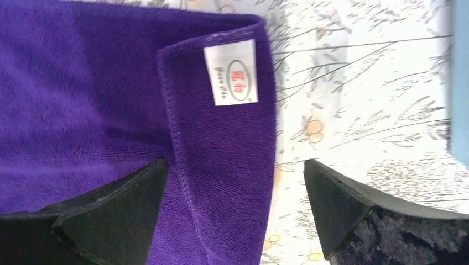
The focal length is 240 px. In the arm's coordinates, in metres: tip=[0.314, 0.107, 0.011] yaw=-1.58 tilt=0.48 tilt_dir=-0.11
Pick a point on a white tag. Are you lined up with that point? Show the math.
White tag: pixel (230, 58)
Where the gripper would land: (235, 163)
Error right in the picture ≈ -0.002 m
Error up in the picture ≈ 0.063 m
Picture right, in the arm's axes = (cos(yaw), sin(yaw)) = (cos(-1.58), sin(-1.58)) = (-0.009, -1.000)
Picture up, in the arm's axes = (-sin(yaw), cos(yaw)) = (1.000, -0.009)
Move = error right × picture right + error up × picture up = -0.002 × (-0.009, -1.000) + 0.063 × (1.000, -0.009) = (0.063, 0.001) m
New position = tip + move = (0.314, 0.107) + (0.063, 0.001) = (0.377, 0.108) m
Length of the move = √(0.063² + 0.001²) = 0.063 m
Lined up (within 0.02 m)? 0.063 ≥ 0.02, so no
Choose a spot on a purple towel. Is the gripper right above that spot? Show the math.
Purple towel: pixel (108, 107)
Where the gripper would land: (235, 163)
Error right in the picture ≈ -0.074 m
Error up in the picture ≈ 0.034 m
Picture right, in the arm's axes = (cos(yaw), sin(yaw)) = (cos(-1.58), sin(-1.58)) = (-0.009, -1.000)
Picture up, in the arm's axes = (-sin(yaw), cos(yaw)) = (1.000, -0.009)
Move = error right × picture right + error up × picture up = -0.074 × (-0.009, -1.000) + 0.034 × (1.000, -0.009) = (0.035, 0.074) m
New position = tip + move = (0.314, 0.107) + (0.035, 0.074) = (0.349, 0.181) m
Length of the move = √(0.035² + 0.074²) = 0.082 m
Lined up (within 0.02 m)? 0.082 ≥ 0.02, so no
